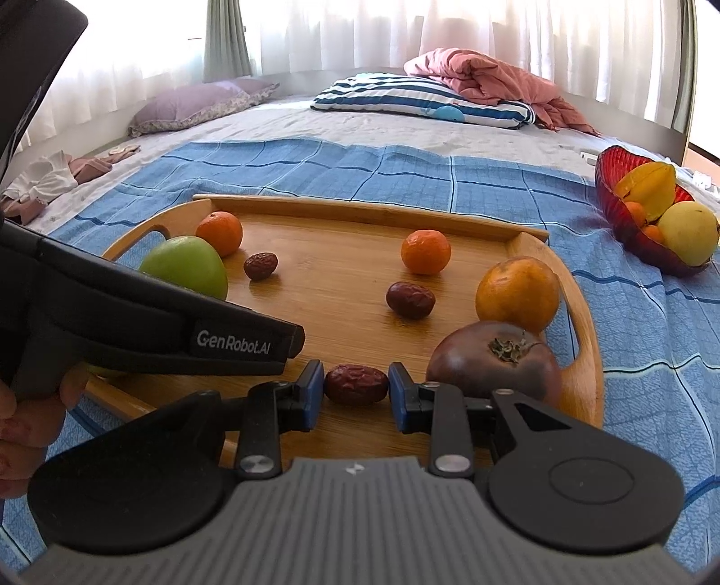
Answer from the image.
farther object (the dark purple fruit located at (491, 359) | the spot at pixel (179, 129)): spot at pixel (179, 129)
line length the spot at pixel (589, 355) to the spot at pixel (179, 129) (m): 1.28
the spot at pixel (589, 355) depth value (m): 0.15
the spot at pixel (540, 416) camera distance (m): 0.07
